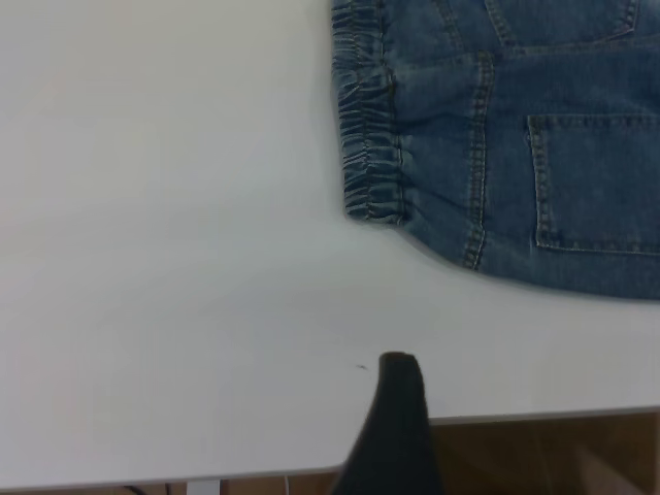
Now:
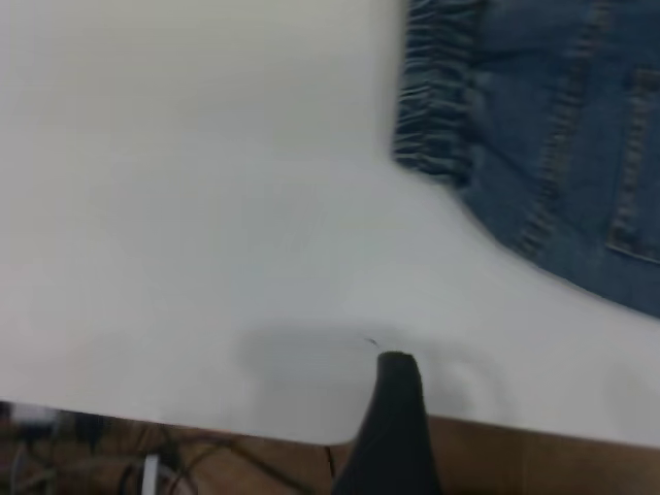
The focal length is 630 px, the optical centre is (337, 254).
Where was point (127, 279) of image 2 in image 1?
[146, 353]
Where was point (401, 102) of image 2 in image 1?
[345, 167]
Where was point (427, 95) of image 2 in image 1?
[365, 158]
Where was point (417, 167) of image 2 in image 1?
[367, 215]
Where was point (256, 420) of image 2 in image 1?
[273, 451]
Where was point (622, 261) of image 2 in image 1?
[556, 257]
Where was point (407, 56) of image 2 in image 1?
[344, 134]
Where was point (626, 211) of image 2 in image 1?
[546, 218]
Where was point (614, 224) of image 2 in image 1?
[539, 228]
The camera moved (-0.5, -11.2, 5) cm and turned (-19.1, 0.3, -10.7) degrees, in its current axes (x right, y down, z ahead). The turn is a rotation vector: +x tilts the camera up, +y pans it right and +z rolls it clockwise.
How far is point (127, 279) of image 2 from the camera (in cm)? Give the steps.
In image 1: (146, 353)
Lens distortion: small
Without the rotation = (146, 353) rotated by (19.1, -0.3, 10.7) degrees = (144, 104)
Disparity in y = 104 - 279 = -175 px
Pixels from centre = 104 - 254 = -150 px
Depth = (focal length * move down - pixels from centre * move ahead) / disparity = (630 * (-11.2) - (-150) * 5) / (-175) = (-7056 - (-750)) / (-175) = -6306 / (-175) = 36.0 cm
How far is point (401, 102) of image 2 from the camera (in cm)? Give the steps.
In image 1: (345, 167)
Lens distortion: small
Without the rotation = (345, 167) rotated by (19.1, -0.3, 10.7) degrees = (381, -62)
Disparity in y = -62 - 102 = -164 px
Pixels from centre = -62 - 254 = -316 px
Depth = (focal length * move down - pixels from centre * move ahead) / disparity = (630 * (-11.2) - (-316) * 5) / (-164) = (-7056 - (-1580)) / (-164) = -5476 / (-164) = 33.4 cm
